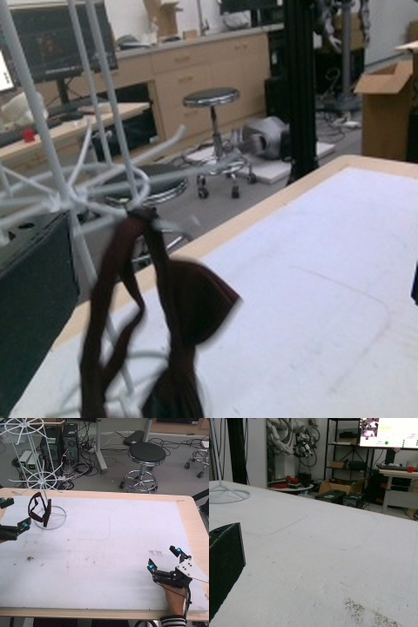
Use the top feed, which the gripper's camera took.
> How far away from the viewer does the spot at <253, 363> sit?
Roughly 0.35 m.
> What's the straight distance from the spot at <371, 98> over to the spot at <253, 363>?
2.35 m
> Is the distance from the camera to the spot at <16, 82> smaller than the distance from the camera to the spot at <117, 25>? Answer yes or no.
yes
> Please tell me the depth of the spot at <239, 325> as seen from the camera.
It's roughly 0.39 m from the lens.
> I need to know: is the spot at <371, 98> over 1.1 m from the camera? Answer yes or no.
yes
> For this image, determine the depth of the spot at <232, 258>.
Roughly 0.50 m from the viewpoint.
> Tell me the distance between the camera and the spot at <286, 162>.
Somewhere near 2.51 m.
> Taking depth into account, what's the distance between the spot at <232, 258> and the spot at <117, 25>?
Somewhere around 2.96 m.
